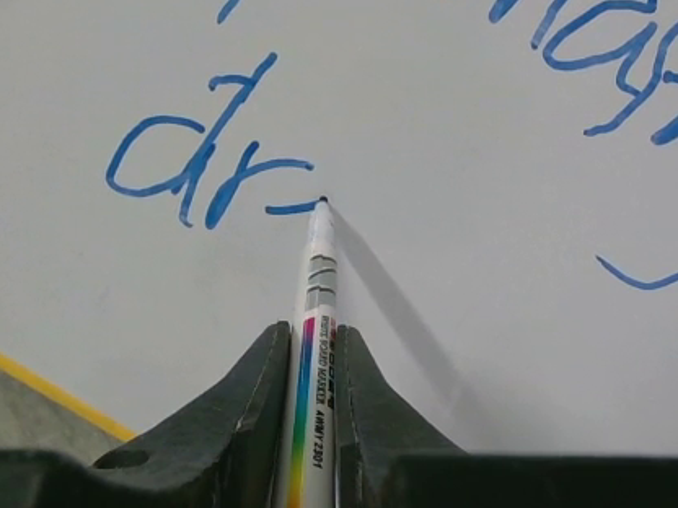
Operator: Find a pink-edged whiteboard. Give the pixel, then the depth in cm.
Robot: I can't spot any pink-edged whiteboard.
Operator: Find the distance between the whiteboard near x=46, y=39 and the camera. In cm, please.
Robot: ~20.0 centimeters
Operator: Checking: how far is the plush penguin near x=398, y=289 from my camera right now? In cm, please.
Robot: I don't see the plush penguin anywhere in the frame.
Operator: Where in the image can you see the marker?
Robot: x=318, y=275
